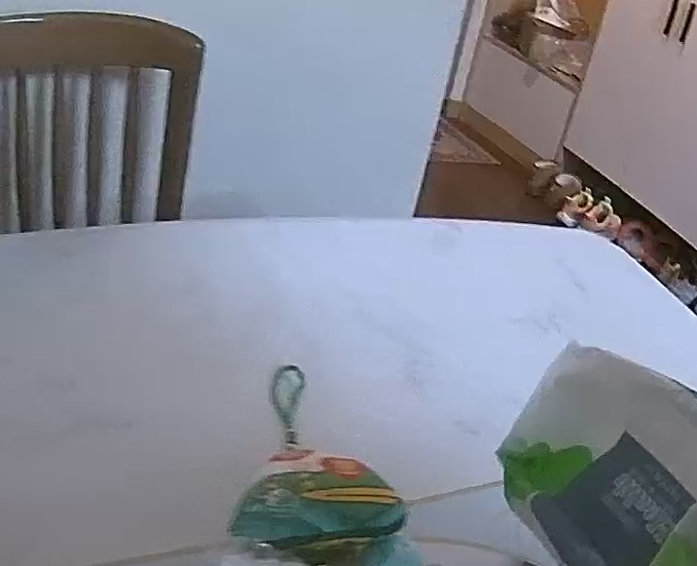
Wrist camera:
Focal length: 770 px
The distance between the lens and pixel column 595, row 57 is 2.54 m.
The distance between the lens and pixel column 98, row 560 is 0.32 m.
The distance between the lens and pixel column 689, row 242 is 2.30 m.
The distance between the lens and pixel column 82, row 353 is 0.44 m.
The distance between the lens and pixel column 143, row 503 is 0.36 m.
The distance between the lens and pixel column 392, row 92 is 1.41 m.
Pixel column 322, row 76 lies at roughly 1.32 m from the camera.
